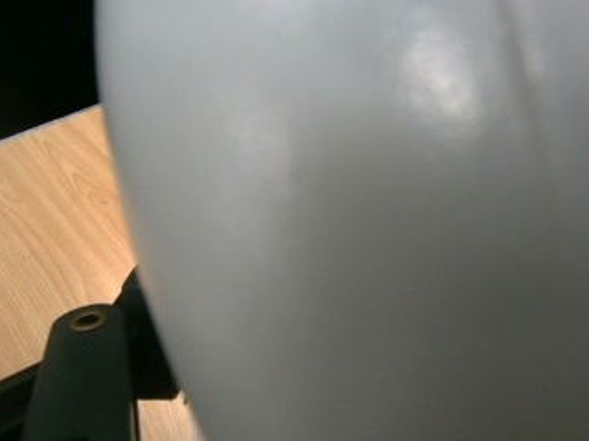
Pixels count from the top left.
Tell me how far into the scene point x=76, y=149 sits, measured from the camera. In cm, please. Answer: 45.5 centimeters
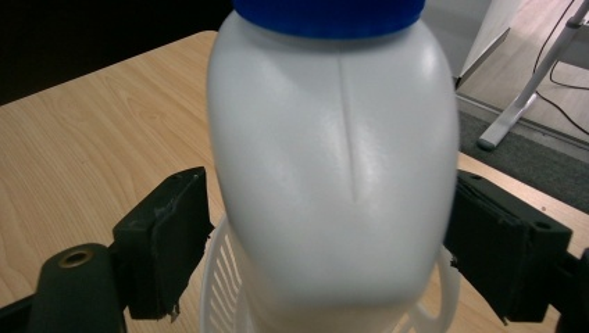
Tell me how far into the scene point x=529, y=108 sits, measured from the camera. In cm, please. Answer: 134.5 centimeters
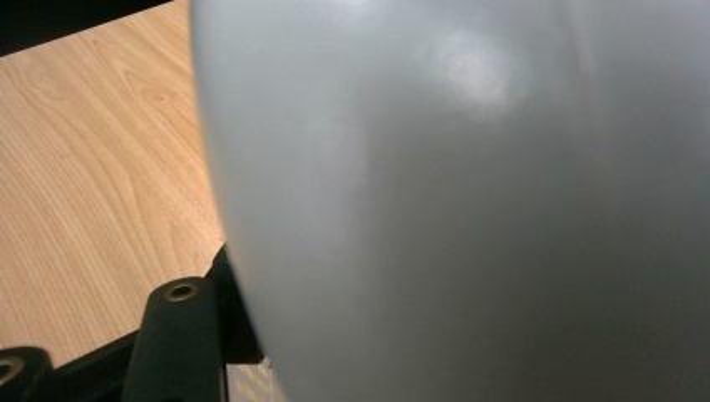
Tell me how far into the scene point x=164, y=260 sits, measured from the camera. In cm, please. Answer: 23.2 centimeters
